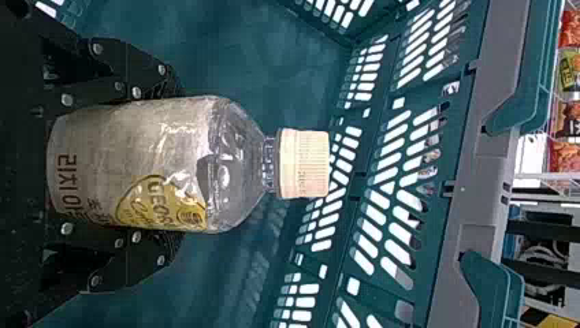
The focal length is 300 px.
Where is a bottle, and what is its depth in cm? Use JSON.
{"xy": [167, 164], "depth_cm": 12.5}
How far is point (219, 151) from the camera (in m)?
0.126
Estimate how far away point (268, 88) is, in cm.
36.6
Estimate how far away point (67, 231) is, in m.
0.110
